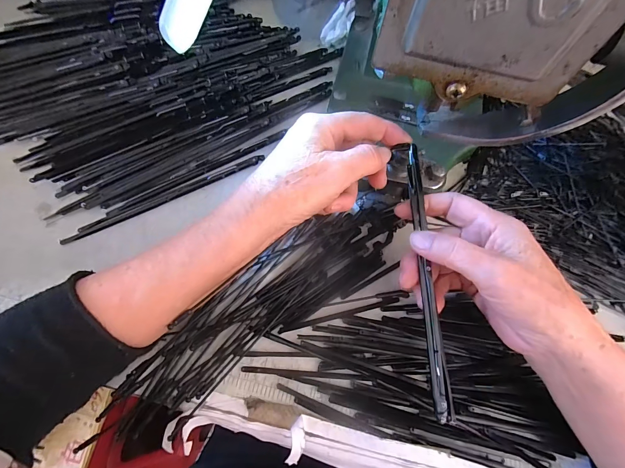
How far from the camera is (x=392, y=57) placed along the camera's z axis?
0.158m

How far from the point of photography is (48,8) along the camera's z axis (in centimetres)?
34.6

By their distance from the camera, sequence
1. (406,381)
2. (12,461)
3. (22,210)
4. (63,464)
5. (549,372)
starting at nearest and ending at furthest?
(12,461) → (549,372) → (406,381) → (22,210) → (63,464)

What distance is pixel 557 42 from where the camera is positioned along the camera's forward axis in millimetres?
132

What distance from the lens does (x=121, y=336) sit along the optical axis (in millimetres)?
186

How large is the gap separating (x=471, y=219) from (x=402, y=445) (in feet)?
0.539

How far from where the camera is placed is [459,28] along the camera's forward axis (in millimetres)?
135

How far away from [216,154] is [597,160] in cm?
36.5

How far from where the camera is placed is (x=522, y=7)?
12.3 cm

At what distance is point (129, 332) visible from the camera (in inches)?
7.40

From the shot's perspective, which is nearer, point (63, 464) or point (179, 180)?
point (179, 180)

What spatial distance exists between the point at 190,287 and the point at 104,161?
18.3 cm

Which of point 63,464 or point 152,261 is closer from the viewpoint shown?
point 152,261

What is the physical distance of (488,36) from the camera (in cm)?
13.5

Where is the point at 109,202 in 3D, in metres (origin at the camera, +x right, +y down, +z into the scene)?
(-0.180, -0.028, 0.286)

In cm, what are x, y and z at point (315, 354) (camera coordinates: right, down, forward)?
(0.2, 9.2, 24.6)

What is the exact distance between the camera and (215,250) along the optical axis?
18.9 cm

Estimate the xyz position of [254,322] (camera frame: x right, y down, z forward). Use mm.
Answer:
(-45, 70, 253)

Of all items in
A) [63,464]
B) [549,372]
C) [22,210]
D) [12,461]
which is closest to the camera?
[12,461]

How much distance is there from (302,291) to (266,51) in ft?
0.872

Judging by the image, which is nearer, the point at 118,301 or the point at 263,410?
the point at 118,301

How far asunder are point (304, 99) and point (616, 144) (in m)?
0.322
